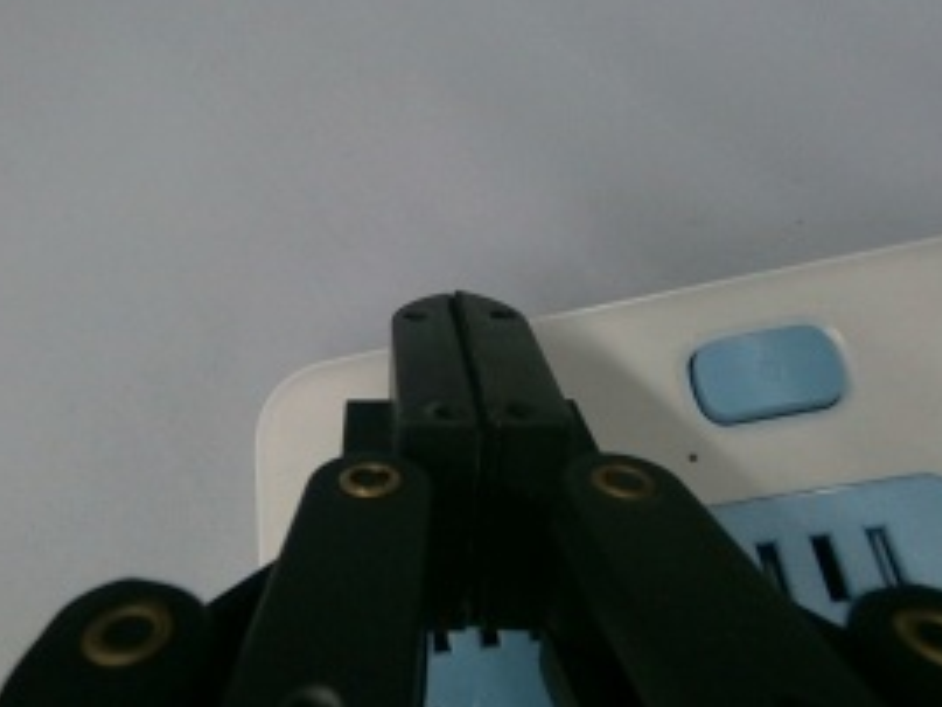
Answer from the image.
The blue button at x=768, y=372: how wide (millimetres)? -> 12 millimetres.
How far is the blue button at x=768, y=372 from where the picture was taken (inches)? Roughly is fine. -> 4 inches.
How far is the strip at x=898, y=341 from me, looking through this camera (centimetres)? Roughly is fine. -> 10 centimetres.
